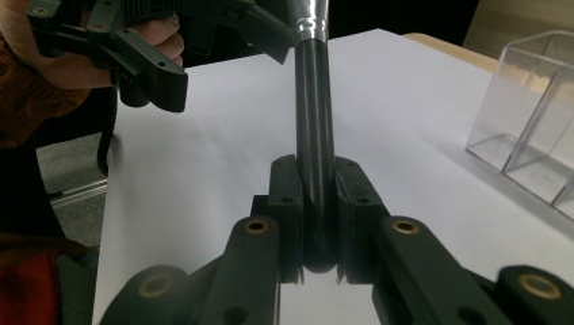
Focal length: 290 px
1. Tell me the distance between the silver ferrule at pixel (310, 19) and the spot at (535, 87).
0.207 m
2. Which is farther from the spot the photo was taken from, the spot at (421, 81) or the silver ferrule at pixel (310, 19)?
The spot at (421, 81)
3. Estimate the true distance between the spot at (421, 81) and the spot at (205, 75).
0.320 m
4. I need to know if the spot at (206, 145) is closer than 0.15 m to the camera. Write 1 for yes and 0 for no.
0
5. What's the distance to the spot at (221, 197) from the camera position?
0.258 m
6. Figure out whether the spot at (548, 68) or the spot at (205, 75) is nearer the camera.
The spot at (548, 68)
